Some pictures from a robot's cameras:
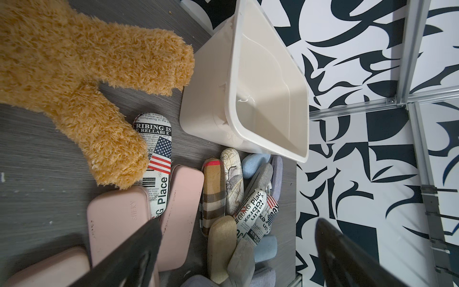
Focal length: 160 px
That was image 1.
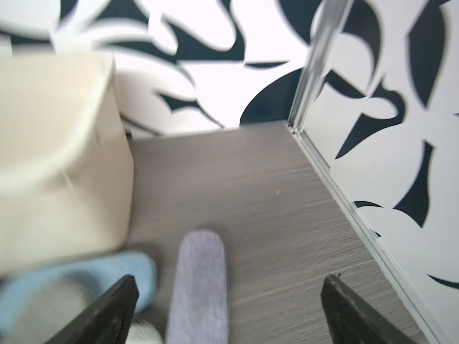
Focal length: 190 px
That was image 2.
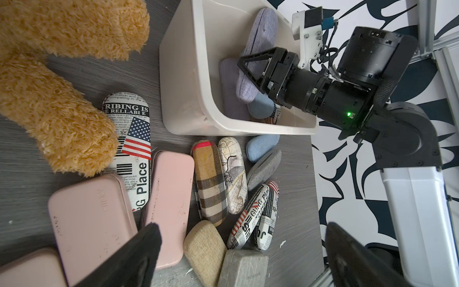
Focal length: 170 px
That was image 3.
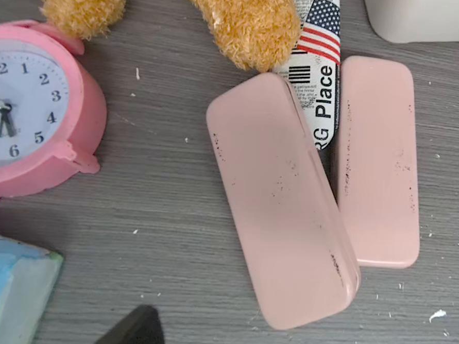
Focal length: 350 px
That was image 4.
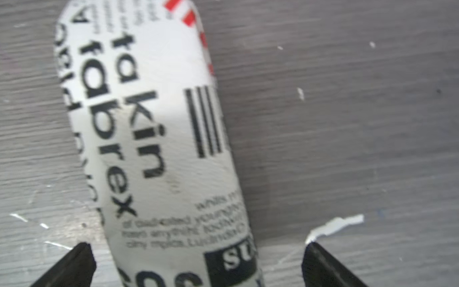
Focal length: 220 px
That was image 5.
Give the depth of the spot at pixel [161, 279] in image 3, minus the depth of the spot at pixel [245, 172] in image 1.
-17.1 cm
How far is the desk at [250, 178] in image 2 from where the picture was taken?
37.0 cm
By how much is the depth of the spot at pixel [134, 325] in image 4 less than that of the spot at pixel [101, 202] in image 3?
11.3 cm
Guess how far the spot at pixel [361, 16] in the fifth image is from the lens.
11.4 cm
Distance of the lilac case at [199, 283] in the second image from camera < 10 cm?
no
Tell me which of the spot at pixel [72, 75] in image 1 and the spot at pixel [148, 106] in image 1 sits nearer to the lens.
the spot at pixel [72, 75] in image 1
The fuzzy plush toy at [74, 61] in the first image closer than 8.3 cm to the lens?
no
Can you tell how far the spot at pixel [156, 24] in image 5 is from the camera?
6.9 cm
